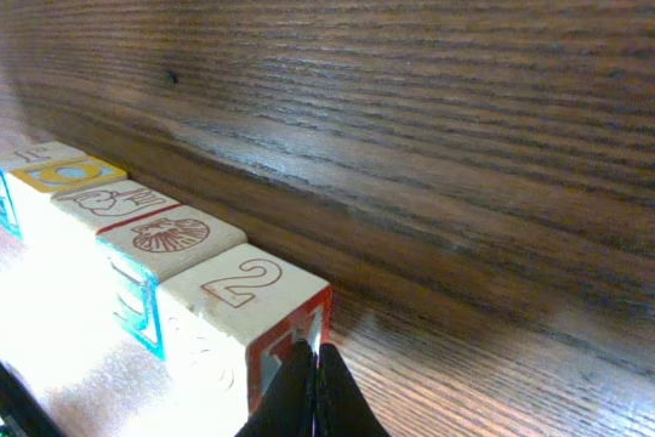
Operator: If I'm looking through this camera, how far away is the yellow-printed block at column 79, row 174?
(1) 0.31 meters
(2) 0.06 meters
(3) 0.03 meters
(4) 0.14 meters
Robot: (4) 0.14 meters
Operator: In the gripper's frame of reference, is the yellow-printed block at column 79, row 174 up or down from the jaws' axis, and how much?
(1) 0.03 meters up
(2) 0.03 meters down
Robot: (1) 0.03 meters up
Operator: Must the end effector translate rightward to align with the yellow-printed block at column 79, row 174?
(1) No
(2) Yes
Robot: (1) No
